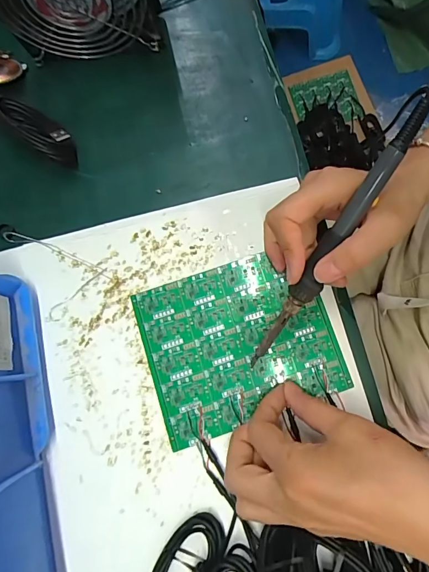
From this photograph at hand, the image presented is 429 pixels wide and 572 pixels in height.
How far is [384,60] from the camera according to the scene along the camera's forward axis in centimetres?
109.2

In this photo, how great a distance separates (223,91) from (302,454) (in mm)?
305

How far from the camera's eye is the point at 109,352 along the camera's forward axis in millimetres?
321

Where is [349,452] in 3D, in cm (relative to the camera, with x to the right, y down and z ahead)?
(7.7, 9.3, 21.0)

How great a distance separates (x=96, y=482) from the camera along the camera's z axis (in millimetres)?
307

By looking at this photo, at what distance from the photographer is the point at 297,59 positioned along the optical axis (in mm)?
1131

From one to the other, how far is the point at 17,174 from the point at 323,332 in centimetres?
29.2

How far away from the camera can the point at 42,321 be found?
33.2 centimetres

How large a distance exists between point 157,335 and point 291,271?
0.125 meters

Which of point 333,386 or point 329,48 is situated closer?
point 333,386

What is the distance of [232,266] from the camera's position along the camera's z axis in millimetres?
317

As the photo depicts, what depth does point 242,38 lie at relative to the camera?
35.2 cm

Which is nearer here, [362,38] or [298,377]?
[298,377]

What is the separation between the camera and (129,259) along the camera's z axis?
331 millimetres

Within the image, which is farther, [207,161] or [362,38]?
[362,38]

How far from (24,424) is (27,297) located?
0.309ft

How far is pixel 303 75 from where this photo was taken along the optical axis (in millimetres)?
856

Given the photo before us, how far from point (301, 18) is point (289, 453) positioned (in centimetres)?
119.1

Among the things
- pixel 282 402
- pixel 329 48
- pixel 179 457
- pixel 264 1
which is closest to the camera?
pixel 282 402

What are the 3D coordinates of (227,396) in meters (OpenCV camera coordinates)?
(0.012, 0.085, 0.301)

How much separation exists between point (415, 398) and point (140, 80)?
0.409m

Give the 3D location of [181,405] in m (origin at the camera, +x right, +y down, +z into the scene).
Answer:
(-0.022, 0.091, 0.305)

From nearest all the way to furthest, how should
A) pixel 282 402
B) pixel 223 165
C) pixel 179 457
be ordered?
pixel 282 402 < pixel 179 457 < pixel 223 165
